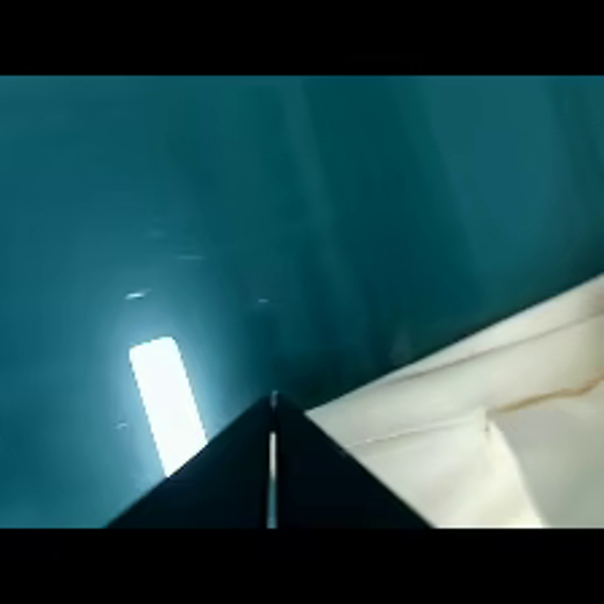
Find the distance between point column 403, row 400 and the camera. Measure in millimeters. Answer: 399
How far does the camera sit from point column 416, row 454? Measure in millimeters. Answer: 397
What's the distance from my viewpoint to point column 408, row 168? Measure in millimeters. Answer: 407
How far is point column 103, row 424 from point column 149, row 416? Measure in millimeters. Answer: 29
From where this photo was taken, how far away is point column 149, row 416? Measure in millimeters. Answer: 399
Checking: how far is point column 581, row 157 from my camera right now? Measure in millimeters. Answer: 408
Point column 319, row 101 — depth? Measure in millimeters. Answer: 410
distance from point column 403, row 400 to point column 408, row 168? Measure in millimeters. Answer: 145
